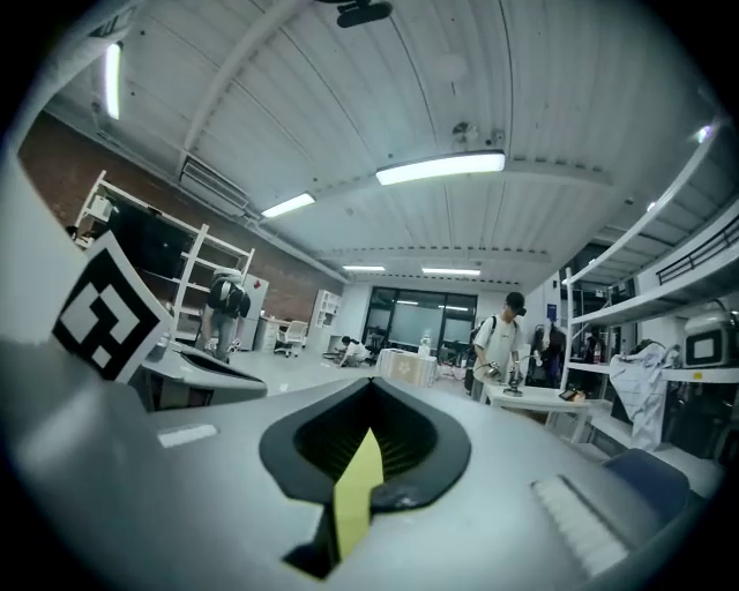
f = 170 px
(1) which is nearer, the surface at (530, 329) or the surface at (519, 256)
Solution: The surface at (519, 256)
(2) Checking: how far is the surface at (338, 234) from the surface at (476, 314) in feet?
Solution: 13 feet
(3) From this vantage point, how far off is the surface at (248, 290) in feet?
Solution: 9 feet
